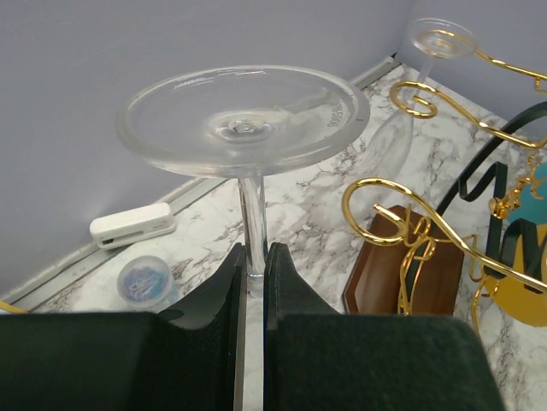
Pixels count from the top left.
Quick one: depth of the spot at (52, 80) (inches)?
11.7

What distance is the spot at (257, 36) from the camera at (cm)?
44.6

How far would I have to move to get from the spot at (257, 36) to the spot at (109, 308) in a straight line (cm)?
39.7

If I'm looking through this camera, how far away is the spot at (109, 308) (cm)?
40.5

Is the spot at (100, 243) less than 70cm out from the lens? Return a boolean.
true

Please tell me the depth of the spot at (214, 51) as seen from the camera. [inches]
16.1

